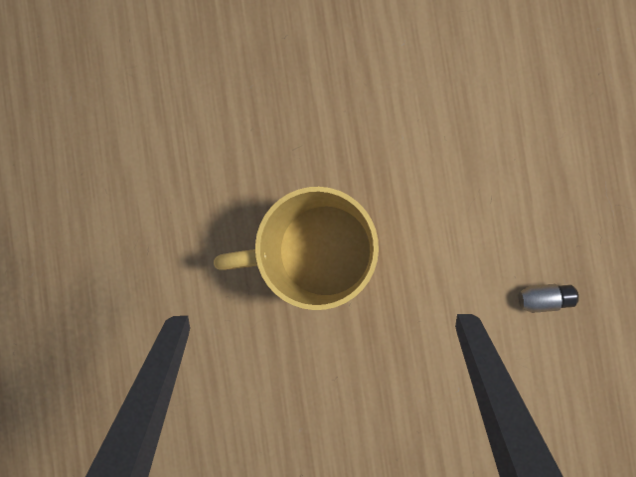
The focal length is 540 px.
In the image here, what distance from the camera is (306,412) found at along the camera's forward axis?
42.1 centimetres

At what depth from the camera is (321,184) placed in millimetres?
427

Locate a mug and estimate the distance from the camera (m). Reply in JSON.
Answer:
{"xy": [312, 248], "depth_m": 0.422}

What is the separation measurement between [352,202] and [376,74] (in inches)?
5.85

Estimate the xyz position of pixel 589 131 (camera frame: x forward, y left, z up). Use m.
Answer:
(0.414, -0.209, 0.082)

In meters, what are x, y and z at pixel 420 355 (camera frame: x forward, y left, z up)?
(0.416, -0.079, -0.090)

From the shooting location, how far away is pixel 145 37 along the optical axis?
44.2 cm

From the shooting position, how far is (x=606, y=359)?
1.333 feet

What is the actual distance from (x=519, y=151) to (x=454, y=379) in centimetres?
18.3

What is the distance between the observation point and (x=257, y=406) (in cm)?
42.4

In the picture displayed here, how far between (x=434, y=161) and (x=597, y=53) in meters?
0.150

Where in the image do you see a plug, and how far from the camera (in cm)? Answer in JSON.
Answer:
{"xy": [548, 297], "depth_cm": 39.2}

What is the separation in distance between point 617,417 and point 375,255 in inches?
9.47

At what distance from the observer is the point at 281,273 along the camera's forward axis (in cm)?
39.2

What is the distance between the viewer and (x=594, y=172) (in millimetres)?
412

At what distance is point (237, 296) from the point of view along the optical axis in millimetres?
429
